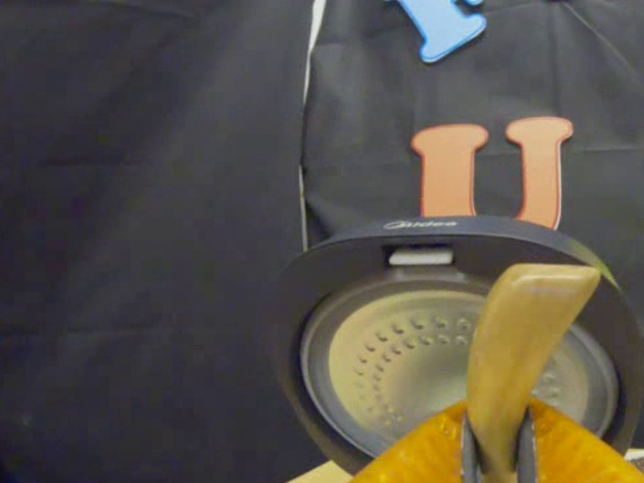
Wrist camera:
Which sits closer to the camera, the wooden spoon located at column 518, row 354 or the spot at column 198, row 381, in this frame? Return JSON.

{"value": "wooden spoon located at column 518, row 354"}

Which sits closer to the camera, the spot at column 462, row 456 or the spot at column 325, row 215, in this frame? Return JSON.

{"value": "spot at column 462, row 456"}

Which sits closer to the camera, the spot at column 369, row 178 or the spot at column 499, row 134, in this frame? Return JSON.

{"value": "spot at column 499, row 134"}

